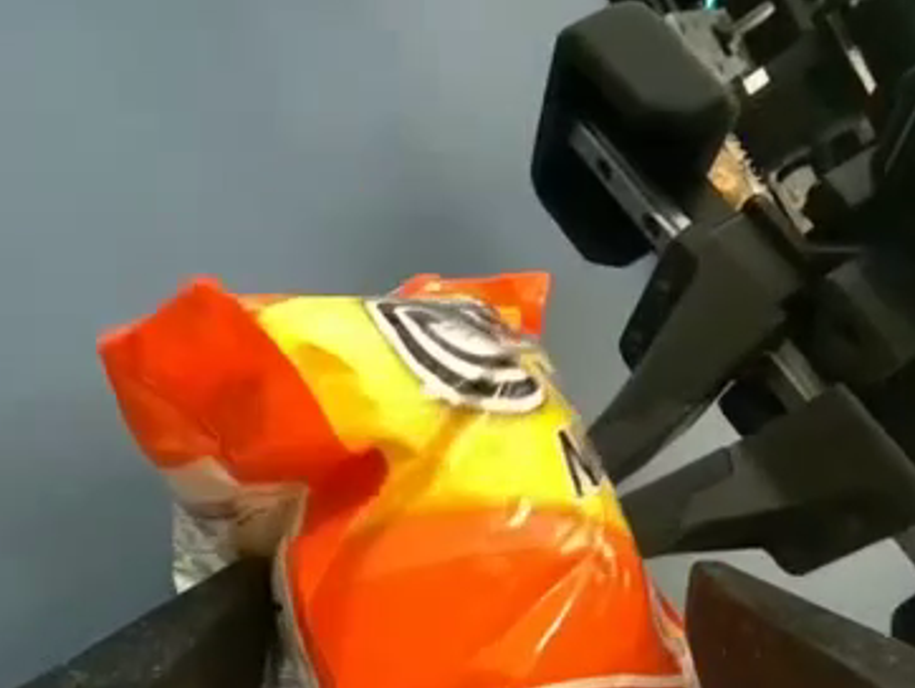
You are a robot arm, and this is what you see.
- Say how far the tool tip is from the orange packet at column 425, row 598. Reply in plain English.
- The gap from the gripper tips to the orange packet at column 425, row 598 is around 0.8 in.
